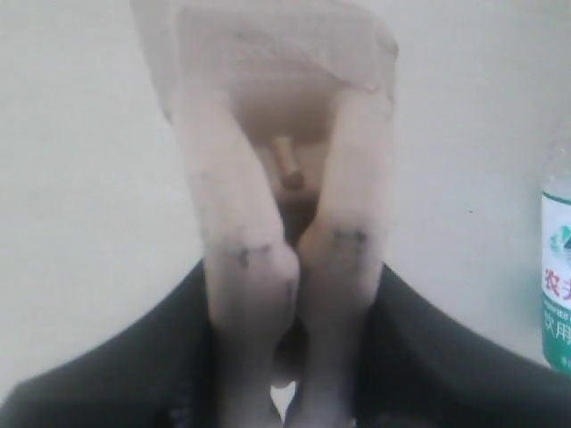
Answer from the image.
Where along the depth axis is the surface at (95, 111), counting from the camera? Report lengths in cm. 23.2
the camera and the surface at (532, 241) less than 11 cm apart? No.
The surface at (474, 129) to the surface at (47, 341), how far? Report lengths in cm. 26.5
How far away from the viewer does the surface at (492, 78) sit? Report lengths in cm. 23.3
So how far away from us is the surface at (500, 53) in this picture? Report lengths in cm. 23.1
